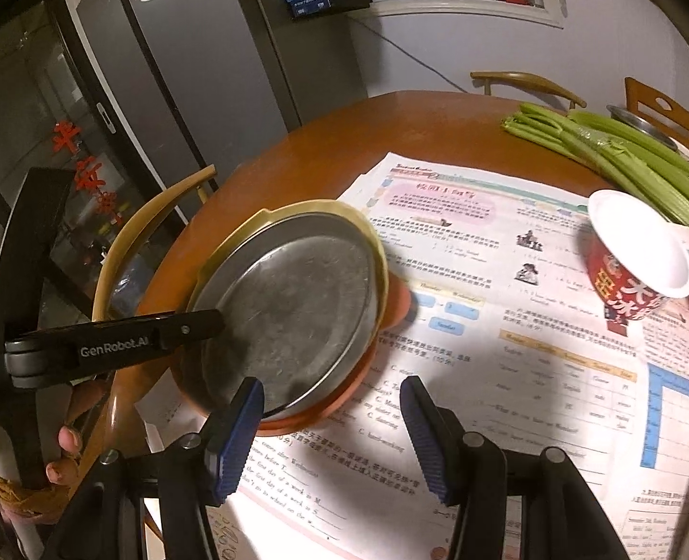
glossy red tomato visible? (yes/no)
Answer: No
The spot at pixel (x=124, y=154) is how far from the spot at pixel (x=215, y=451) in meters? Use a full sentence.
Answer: The distance of the spot at pixel (x=215, y=451) from the spot at pixel (x=124, y=154) is about 1.737 m.
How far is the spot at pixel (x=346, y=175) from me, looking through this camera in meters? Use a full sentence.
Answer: In this image, the depth of the spot at pixel (x=346, y=175) is roughly 0.333 m.
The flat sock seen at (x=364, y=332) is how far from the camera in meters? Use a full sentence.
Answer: I don't see any flat sock in this image.
